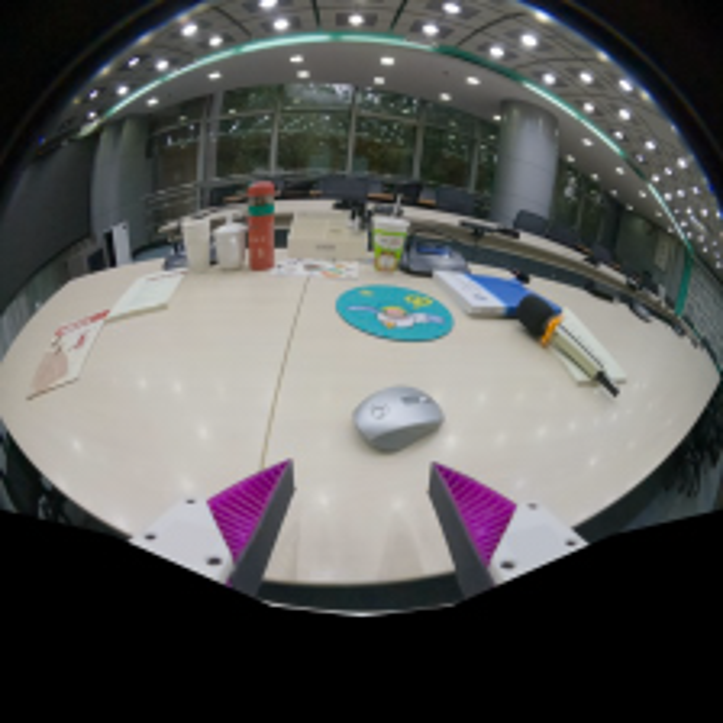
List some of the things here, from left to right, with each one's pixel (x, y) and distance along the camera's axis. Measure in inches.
white notebook: [153, 292], 20.3 in
white paper cup: [195, 230], 22.1 in
white mug: [230, 240], 23.1 in
red bottle: [259, 195], 21.4 in
silver computer mouse: [388, 421], 10.4 in
green and white cup: [388, 234], 23.7 in
round teal mouse pad: [398, 314], 19.7 in
blue and white box: [479, 295], 22.2 in
black microphone: [537, 317], 18.1 in

